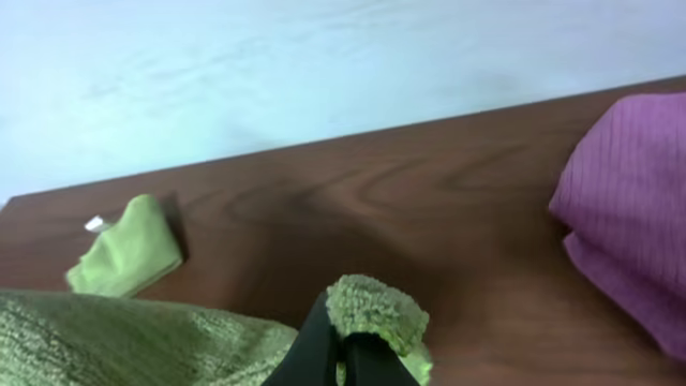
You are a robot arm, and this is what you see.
Give me the width of the small folded lime-green square at pixel column 127, row 249, please.
Answer:
About 0.159 meters.
Tell me how far into the scene the small folded lime-green square at pixel column 127, row 249 sits, measured from the camera.
Answer:
About 0.482 meters.
